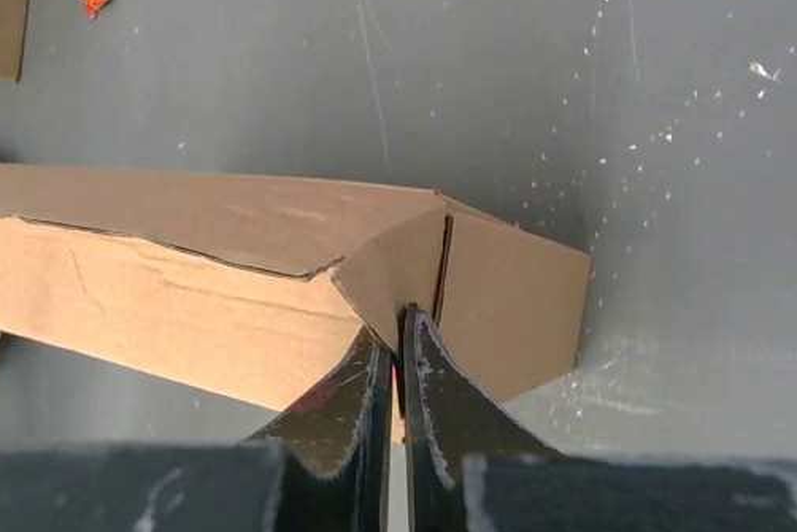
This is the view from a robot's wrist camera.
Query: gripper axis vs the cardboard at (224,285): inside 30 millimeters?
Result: No.
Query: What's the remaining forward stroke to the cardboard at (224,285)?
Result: 0.027 meters.
